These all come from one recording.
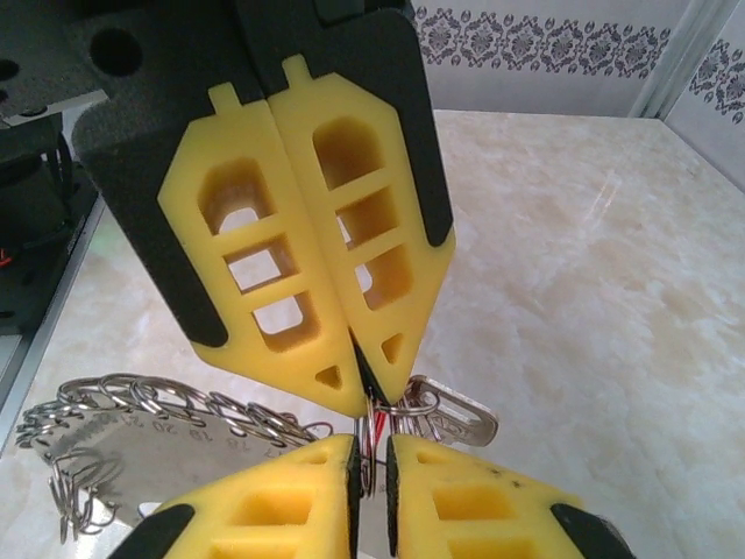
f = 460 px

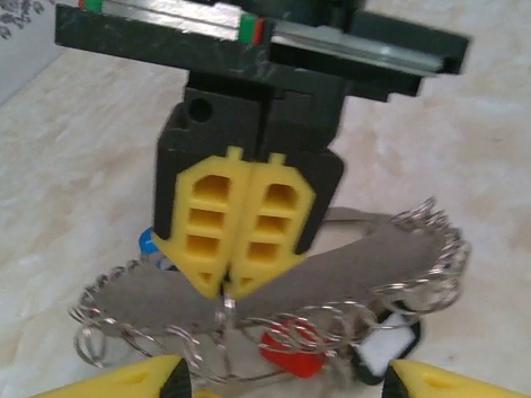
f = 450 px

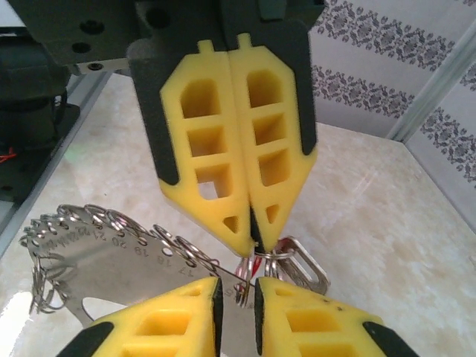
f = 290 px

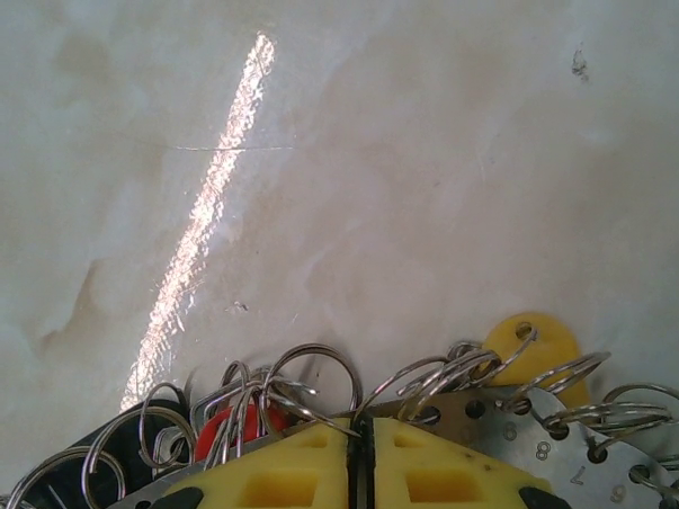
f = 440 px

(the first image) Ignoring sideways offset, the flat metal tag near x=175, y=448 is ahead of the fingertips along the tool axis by 2.0 centimetres.
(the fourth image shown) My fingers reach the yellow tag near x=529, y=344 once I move 3.7 centimetres to the right, 1.6 centimetres up and 1.3 centimetres forward.
